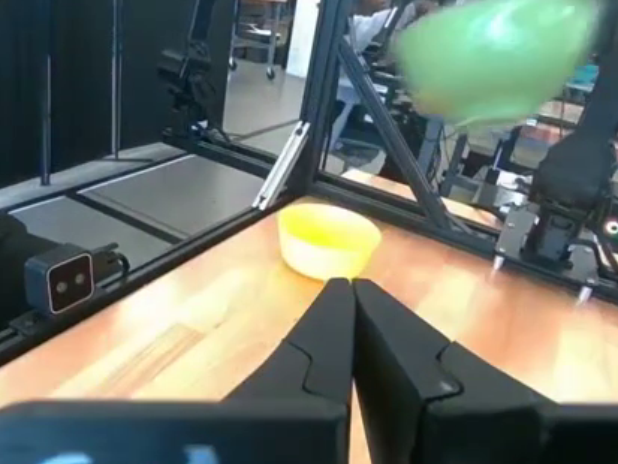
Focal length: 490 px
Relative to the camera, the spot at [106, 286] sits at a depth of 463 millimetres.
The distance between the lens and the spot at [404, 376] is 66 millimetres.
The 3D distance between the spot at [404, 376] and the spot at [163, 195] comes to 2726 millimetres.
